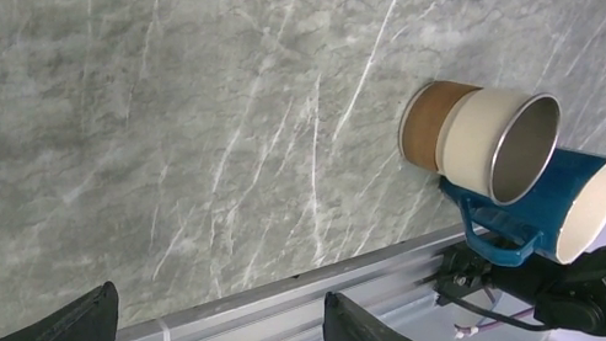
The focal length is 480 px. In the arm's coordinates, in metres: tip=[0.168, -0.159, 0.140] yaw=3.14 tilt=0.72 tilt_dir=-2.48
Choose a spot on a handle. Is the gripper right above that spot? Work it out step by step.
Handle: pixel (507, 257)
Spot straight below the gripper: (82, 179)
Error right in the picture: about 0.266 m
Error up in the picture: about -0.081 m
Picture right, in the arm's axes = (cos(yaw), sin(yaw)) = (cos(3.14), sin(3.14)) = (-1.000, 0.002)
Picture up, in the arm's axes = (-sin(yaw), cos(yaw)) = (-0.002, -1.000)
Move = error right * picture right + error up * picture up = 0.266 * (-1.000, 0.002) + (-0.081) * (-0.002, -1.000) = (-0.266, 0.082) m
New position = tip + move = (0.168, -0.159) + (-0.266, 0.082) = (-0.098, -0.077) m
Length of the move = sqrt((-0.266)^2 + 0.082^2) = 0.278 m
Lined up (within 0.02 m)? 0.278 >= 0.02, so no
